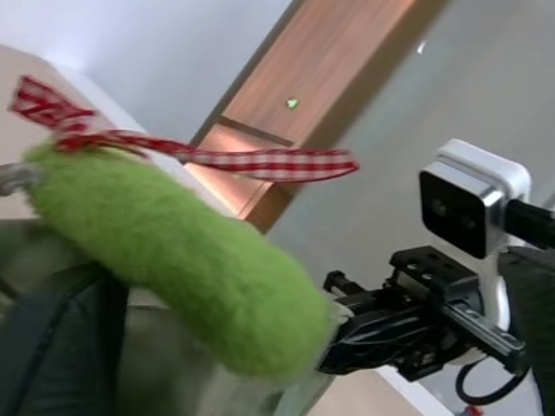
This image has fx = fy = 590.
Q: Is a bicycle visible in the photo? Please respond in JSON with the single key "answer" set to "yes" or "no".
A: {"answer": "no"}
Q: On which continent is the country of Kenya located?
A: Kenya is located in Africa.
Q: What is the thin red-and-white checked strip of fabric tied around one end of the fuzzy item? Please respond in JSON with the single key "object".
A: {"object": "ribbon"}
Q: Find the distance between pixel <228, 331> and the camera. Round it.
A: approx. 8 cm
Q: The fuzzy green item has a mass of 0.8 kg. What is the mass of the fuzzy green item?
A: 0.8 kg
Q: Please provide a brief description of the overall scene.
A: A fuzzy green item tied with a red-and-white gingham ribbon lies across the left and centre of the tilted view. On the right is a black mechanical gripper with a white and black camera-like device above it. Wooden panels, a pale wall and a grey surface appear in the background.
Q: Compute the depth of pixel <269, 313> in camera coordinates. Round it.
A: approx. 8 cm
